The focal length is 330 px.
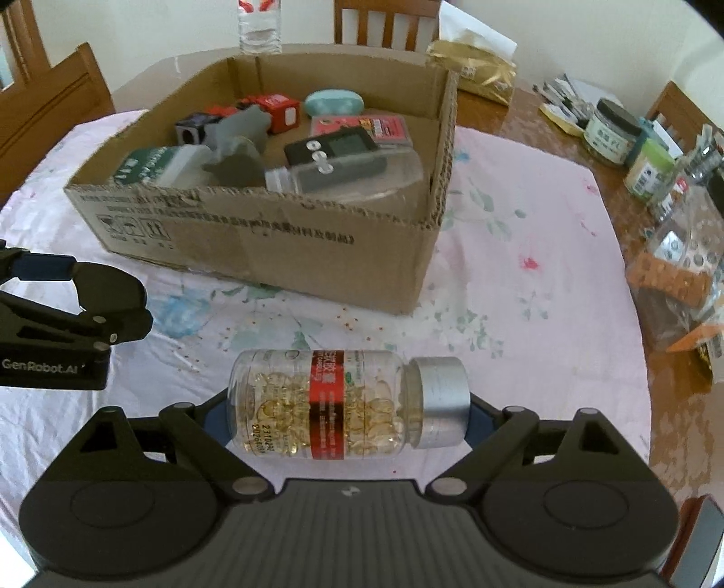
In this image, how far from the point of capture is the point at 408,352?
18.9 cm

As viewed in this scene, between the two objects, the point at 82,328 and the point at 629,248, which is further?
the point at 629,248

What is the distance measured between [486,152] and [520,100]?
0.215 meters

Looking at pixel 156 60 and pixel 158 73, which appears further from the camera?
pixel 156 60

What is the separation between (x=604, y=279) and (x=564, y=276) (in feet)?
0.158

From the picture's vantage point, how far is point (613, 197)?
28.2cm

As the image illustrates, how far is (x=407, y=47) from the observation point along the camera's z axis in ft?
2.826

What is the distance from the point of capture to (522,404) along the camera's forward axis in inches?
6.82

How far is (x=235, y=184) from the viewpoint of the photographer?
8.49 inches

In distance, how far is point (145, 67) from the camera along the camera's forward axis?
101.7cm

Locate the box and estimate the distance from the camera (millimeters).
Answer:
(271, 239), 160 millimeters

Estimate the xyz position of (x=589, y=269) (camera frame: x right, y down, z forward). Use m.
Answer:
(0.197, -0.034, 0.225)

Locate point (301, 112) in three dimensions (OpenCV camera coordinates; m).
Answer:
(-0.050, -0.201, 0.298)

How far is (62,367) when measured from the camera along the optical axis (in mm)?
88

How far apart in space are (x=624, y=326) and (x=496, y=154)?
0.206 metres

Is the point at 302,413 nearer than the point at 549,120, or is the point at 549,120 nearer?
the point at 302,413

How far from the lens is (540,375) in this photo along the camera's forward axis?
0.182 m

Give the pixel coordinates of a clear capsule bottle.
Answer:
[330,402]

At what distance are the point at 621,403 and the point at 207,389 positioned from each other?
0.268 metres
